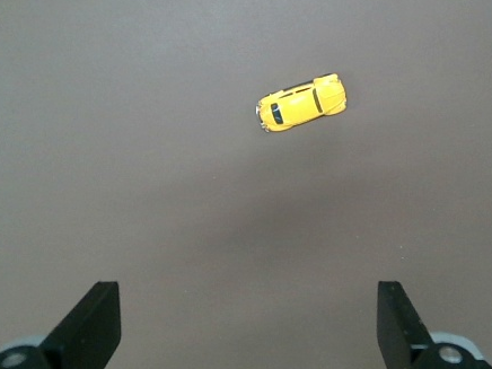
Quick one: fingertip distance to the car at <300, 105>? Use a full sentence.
Right now, the car at <300, 105> is 362mm from the gripper tips.
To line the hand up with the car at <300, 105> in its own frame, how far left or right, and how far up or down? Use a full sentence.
Aligning the claw with the car at <300, 105> in the tool frame takes 37mm to the right and 52mm up.
